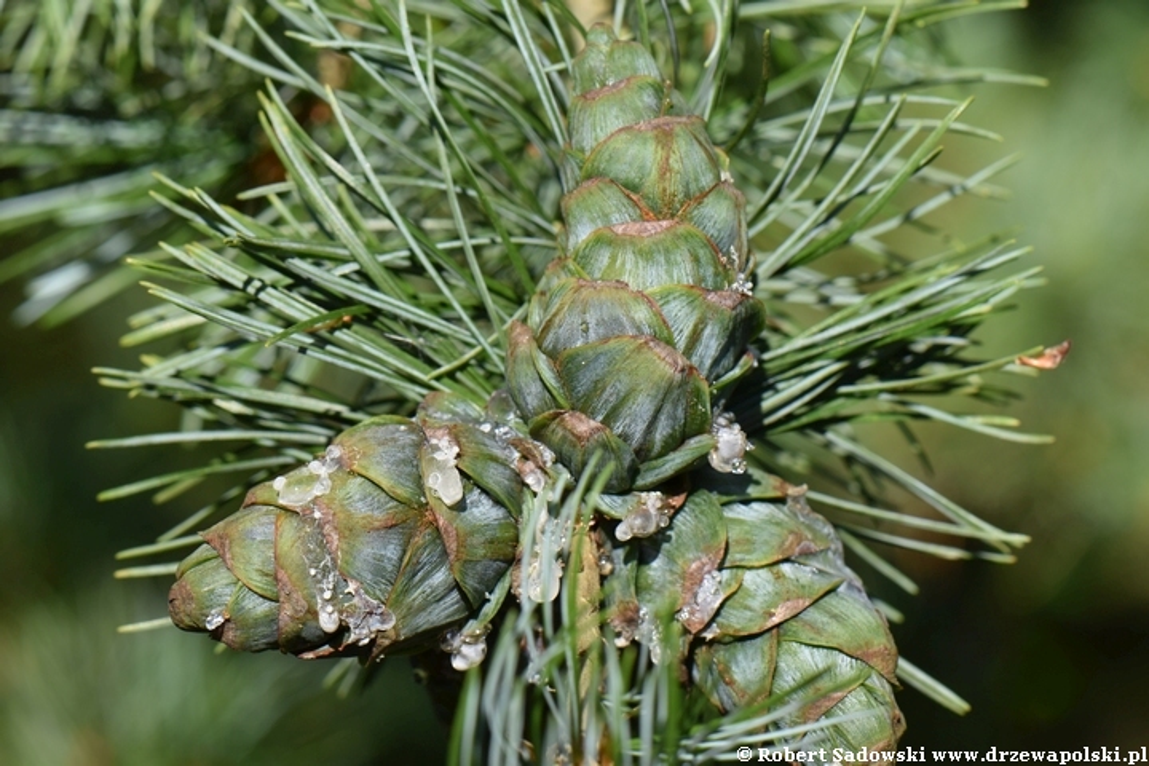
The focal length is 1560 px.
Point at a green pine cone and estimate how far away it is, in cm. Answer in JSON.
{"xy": [639, 284], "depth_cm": 20.4}
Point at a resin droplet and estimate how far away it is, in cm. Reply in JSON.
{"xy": [444, 466], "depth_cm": 20.0}
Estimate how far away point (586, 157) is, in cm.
21.7
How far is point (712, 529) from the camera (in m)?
0.209
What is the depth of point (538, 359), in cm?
20.6
